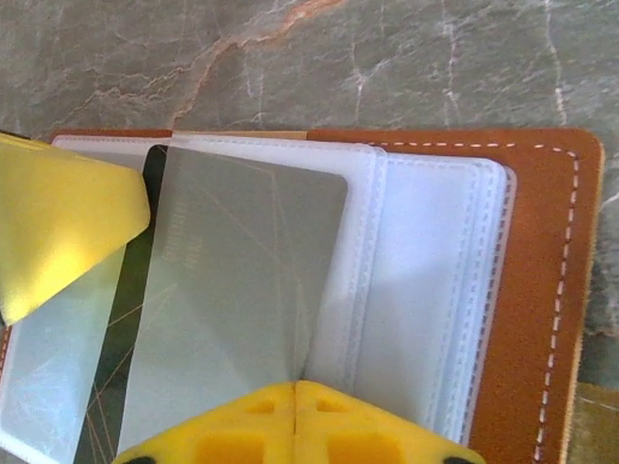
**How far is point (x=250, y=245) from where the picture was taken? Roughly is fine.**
About 10cm.

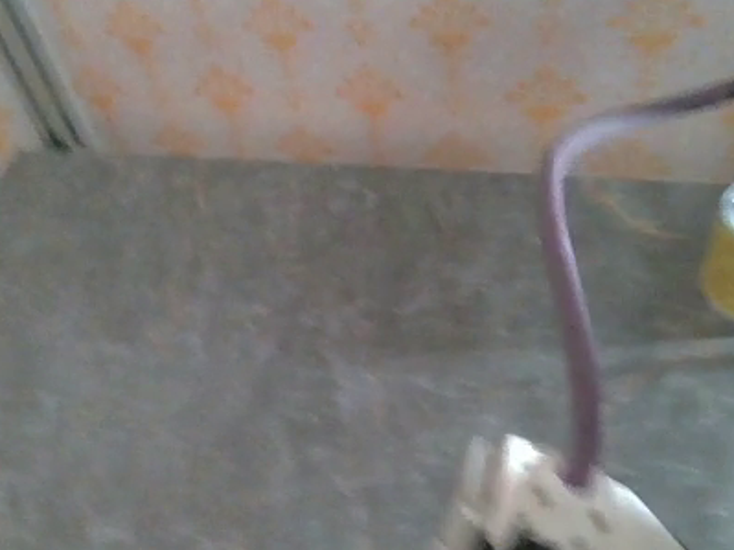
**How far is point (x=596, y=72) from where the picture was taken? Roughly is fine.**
About 56cm.

